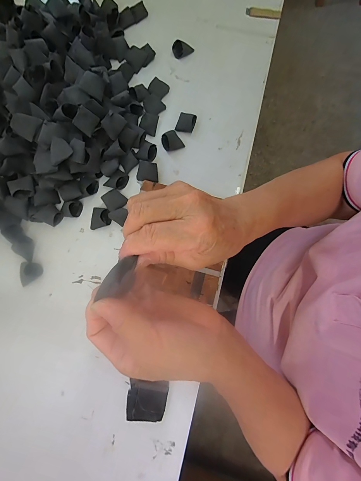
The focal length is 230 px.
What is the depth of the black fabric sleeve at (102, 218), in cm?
42.1
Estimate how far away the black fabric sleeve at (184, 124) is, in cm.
46.1
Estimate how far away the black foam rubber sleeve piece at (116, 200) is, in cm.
42.8
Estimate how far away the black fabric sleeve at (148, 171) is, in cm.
43.7
